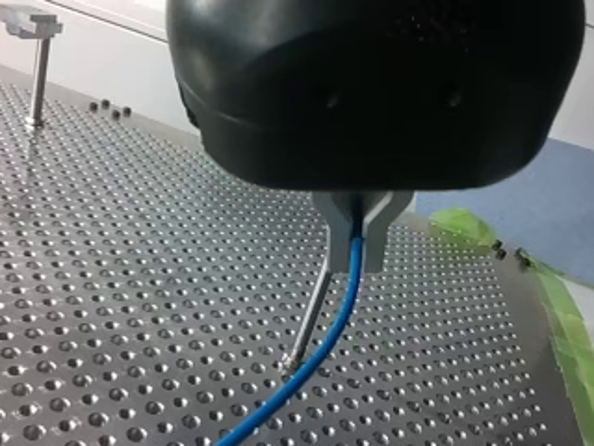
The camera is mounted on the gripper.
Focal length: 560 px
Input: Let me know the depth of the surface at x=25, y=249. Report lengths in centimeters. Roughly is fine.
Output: Around 38 cm.
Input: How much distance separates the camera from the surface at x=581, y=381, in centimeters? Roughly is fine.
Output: Around 44 cm.
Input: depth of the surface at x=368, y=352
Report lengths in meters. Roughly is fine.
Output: Around 0.39 m.
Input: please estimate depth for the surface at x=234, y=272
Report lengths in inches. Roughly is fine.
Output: Around 17 in.
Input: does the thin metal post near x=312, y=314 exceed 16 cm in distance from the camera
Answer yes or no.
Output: Yes.
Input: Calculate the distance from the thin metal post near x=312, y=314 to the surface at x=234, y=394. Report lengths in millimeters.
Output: Around 66 mm.
